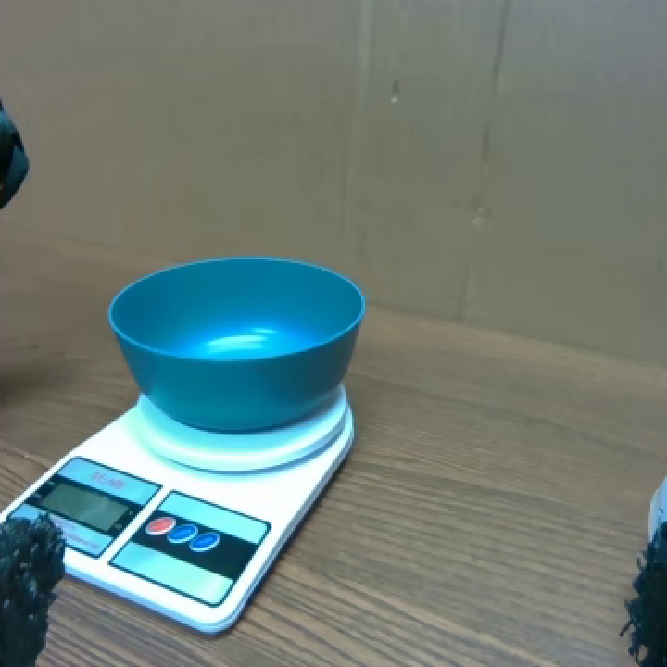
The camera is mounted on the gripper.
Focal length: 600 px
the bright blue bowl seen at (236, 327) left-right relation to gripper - Left.
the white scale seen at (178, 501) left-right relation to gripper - Left.
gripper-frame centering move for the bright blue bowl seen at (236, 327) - Left 9.8 centimeters and down 12.4 centimeters.
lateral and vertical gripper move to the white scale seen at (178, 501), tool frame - Left 10.2 centimeters and down 15.9 centimeters.
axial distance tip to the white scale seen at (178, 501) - 19.8 centimeters.
